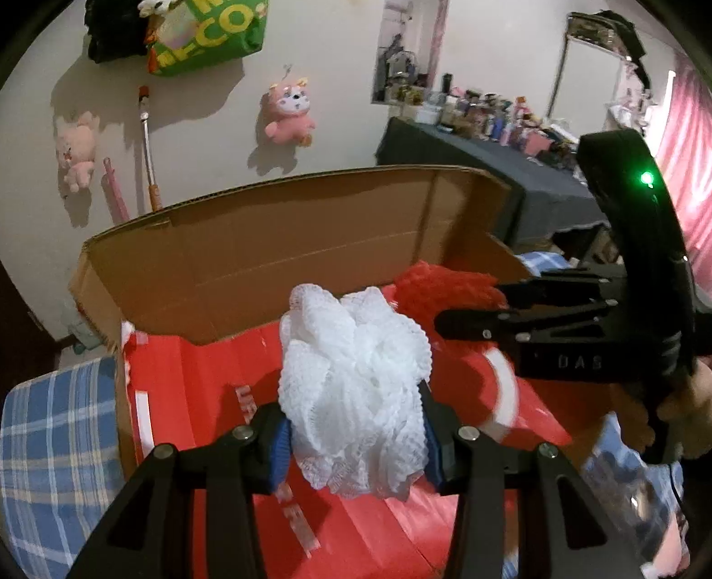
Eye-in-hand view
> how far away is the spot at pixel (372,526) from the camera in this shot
approx. 139 mm
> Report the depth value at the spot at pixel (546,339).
approx. 95 mm
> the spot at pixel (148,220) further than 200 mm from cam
no
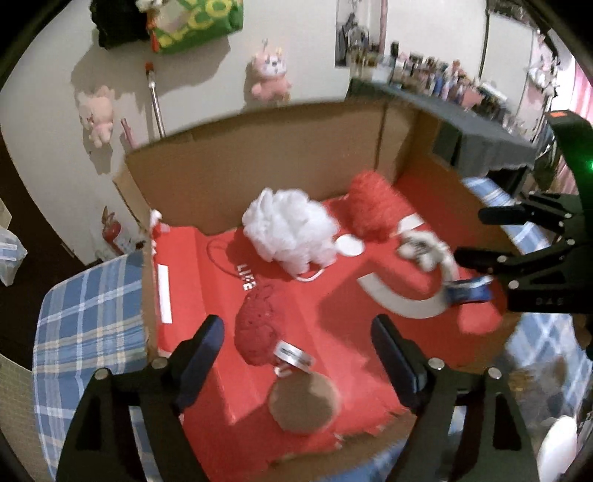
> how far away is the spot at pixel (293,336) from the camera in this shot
approx. 196 mm
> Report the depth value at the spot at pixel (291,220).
approx. 185 mm
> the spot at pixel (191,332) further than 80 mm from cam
yes
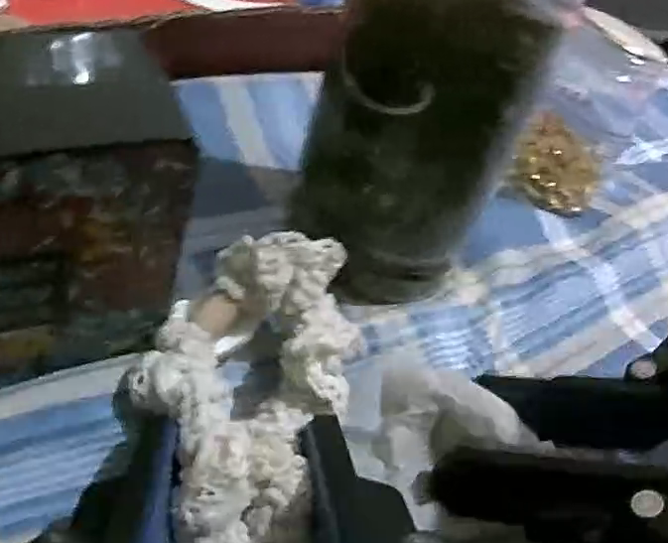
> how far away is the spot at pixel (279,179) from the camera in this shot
approx. 204 mm
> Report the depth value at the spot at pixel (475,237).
approx. 212 mm
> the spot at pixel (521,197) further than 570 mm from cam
no
